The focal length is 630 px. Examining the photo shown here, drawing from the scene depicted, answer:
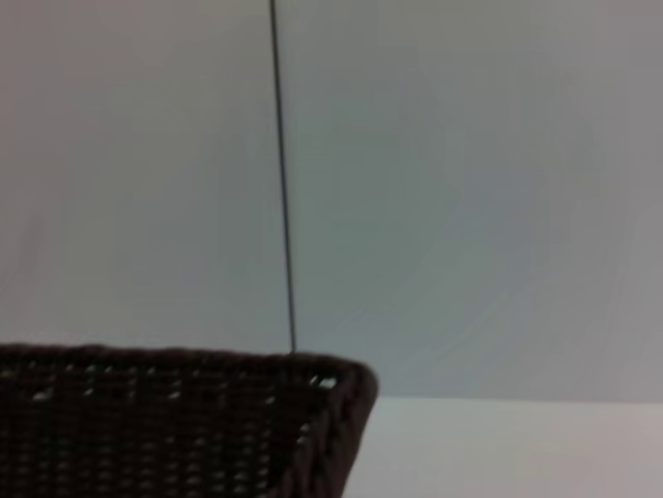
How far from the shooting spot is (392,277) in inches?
19.93

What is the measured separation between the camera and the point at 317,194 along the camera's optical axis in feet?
1.61

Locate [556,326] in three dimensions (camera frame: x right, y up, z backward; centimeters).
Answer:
(17.4, -6.0, -50.3)

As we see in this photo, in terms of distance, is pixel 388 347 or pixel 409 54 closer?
pixel 409 54

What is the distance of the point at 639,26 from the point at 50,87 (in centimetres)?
42.9

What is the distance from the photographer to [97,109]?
48.7cm

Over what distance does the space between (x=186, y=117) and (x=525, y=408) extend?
1.165ft

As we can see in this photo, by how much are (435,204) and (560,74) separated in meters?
0.13

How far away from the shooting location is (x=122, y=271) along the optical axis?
530 millimetres

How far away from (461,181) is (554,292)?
116 millimetres

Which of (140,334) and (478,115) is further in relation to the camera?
(140,334)

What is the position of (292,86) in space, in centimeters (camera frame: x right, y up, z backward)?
(-3.4, 12.1, -46.4)

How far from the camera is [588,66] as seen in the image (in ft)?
1.44

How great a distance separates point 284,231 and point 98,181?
0.15 meters

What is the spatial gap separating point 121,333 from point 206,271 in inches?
3.91

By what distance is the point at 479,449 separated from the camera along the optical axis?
1.526 ft

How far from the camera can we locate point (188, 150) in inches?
19.24

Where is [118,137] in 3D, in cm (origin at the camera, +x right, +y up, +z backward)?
(-17.1, 8.8, -49.2)

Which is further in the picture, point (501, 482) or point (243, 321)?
point (243, 321)

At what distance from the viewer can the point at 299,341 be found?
20.95 inches

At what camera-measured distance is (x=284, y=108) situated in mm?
470
